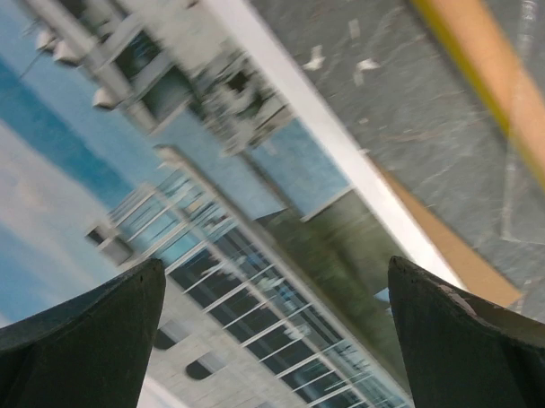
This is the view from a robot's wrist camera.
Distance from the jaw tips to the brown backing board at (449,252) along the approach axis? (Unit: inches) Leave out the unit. 1.7
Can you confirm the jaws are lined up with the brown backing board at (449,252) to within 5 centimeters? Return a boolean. false
